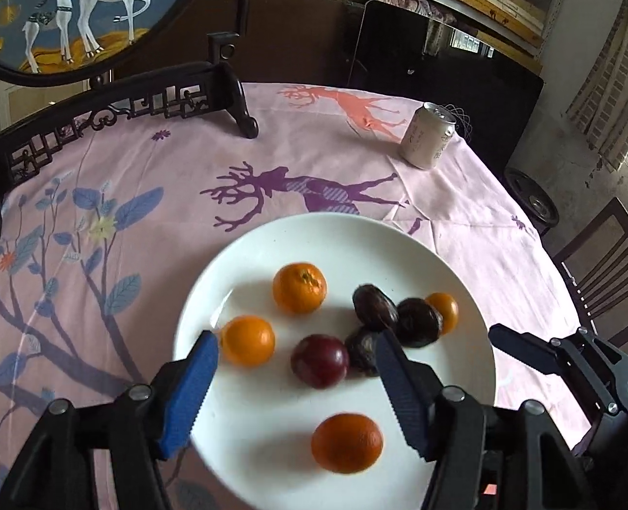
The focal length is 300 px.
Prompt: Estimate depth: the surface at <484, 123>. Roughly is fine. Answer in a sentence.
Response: From the viewpoint of this photo, the surface at <484, 123> is 1.11m away.

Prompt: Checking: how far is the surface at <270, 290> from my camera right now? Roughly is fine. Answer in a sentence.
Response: The camera sees the surface at <270, 290> at a depth of 0.24m.

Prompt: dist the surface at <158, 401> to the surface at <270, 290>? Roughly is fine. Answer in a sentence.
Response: The vector from the surface at <158, 401> to the surface at <270, 290> has a length of 0.17m.

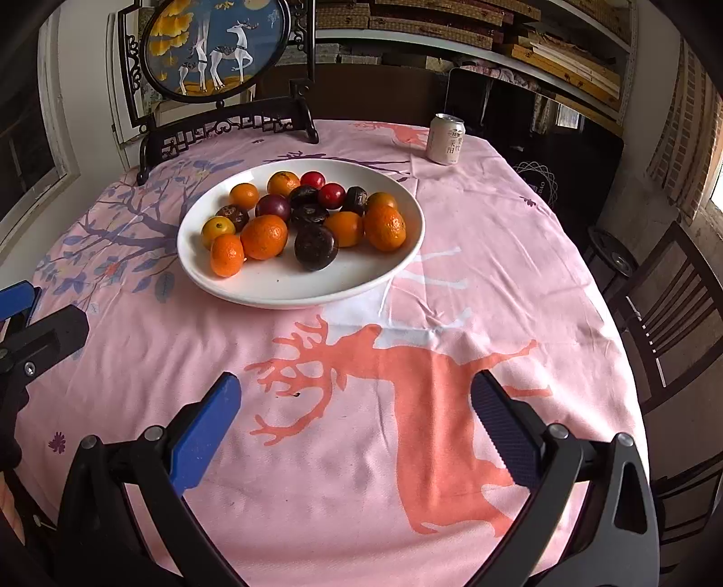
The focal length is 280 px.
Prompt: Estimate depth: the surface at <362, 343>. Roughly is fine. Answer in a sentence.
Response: From the viewpoint of this photo, the surface at <362, 343> is 0.21m away.

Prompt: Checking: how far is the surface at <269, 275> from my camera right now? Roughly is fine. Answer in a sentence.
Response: The camera sees the surface at <269, 275> at a depth of 0.24m.

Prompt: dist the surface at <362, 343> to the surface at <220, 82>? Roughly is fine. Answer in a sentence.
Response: The vector from the surface at <362, 343> to the surface at <220, 82> has a length of 0.56m.

